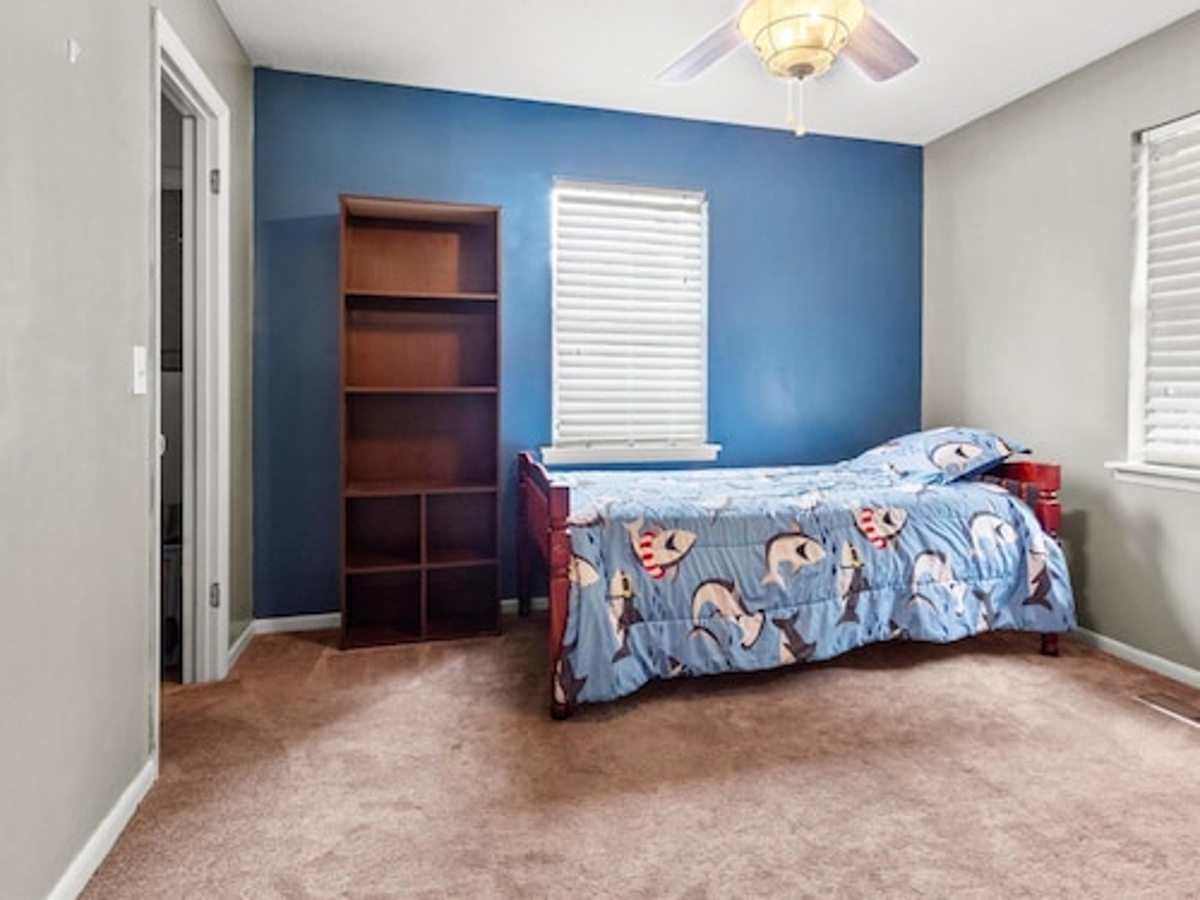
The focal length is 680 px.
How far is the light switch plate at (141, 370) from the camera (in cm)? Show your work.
Opposite edges: (140, 344), (140, 396)
Physical size ≈ 14.3 cm
Size in pixels = 396 − 344 = 52 px
Distance = focal length × physical size ÷ size in pixels = 680 × 14.3 ÷ 52 = 187.0 cm
